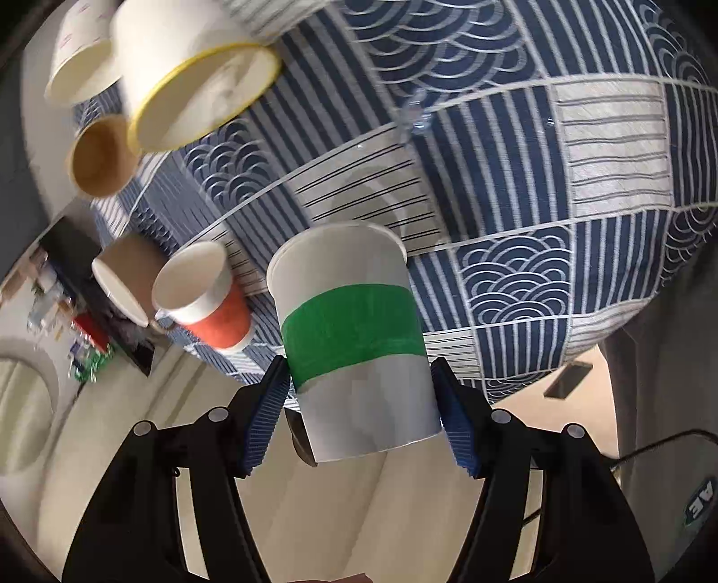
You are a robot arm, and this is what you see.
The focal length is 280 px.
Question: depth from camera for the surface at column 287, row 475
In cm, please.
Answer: 94.8

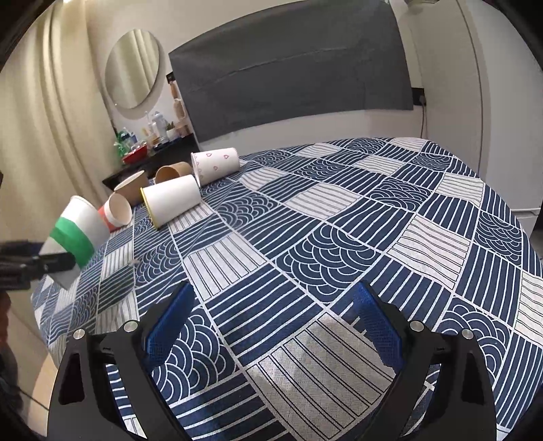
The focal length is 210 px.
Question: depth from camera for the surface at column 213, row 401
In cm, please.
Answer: 9.8

